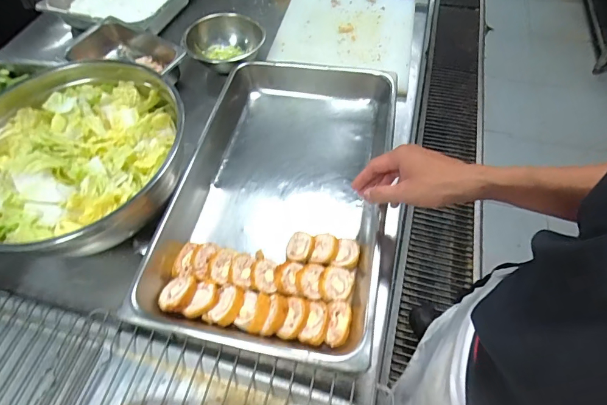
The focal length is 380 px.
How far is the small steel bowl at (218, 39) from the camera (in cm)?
81.1
